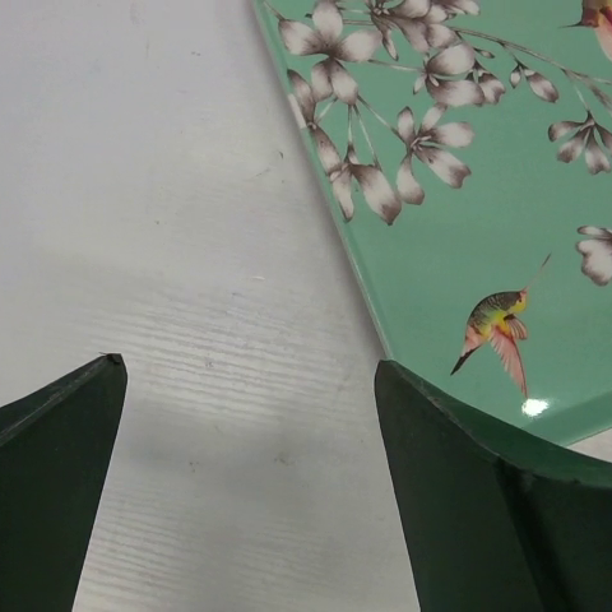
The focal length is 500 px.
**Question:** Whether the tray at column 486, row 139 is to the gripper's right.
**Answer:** Yes

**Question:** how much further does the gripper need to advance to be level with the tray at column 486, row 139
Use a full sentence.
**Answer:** To be level with the tray at column 486, row 139, the gripper must still advance 164 millimetres.

